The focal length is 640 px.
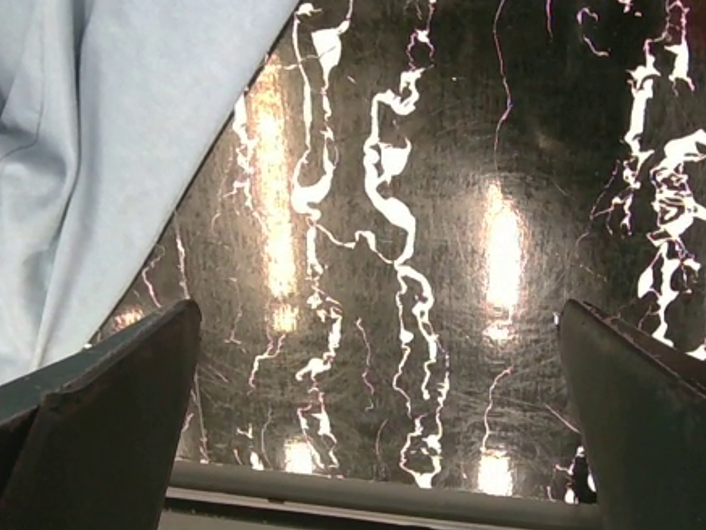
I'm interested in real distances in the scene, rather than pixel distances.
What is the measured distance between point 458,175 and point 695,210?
0.113m

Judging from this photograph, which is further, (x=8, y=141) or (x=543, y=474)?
(x=543, y=474)

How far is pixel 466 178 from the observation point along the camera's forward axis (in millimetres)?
307

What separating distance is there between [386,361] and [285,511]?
138 millimetres

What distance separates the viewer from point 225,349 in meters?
0.377

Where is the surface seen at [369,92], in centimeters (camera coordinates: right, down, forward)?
(0.8, -8.3, 30.1)

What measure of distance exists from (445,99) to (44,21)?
7.96 inches

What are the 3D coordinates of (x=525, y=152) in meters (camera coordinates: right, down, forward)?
(0.082, -0.053, 0.296)

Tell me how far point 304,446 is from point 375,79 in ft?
0.733

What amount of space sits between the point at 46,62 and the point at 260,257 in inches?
5.77

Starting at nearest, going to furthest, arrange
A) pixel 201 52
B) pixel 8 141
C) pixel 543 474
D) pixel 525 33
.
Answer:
1. pixel 525 33
2. pixel 201 52
3. pixel 8 141
4. pixel 543 474

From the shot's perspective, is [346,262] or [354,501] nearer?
[346,262]

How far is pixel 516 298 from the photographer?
32.5 centimetres

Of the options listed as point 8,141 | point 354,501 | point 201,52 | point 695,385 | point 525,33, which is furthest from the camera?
point 354,501

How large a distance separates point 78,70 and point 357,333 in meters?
0.201

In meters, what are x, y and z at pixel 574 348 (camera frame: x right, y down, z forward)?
(0.049, 0.019, 0.140)

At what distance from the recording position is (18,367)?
0.402 meters

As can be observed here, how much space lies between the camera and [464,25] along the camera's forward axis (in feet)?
0.917

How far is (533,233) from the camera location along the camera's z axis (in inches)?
12.19

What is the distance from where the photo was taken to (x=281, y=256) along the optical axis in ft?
1.133

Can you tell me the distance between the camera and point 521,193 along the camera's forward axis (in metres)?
0.303

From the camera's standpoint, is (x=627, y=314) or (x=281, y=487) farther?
(x=281, y=487)

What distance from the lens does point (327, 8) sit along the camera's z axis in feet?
0.953
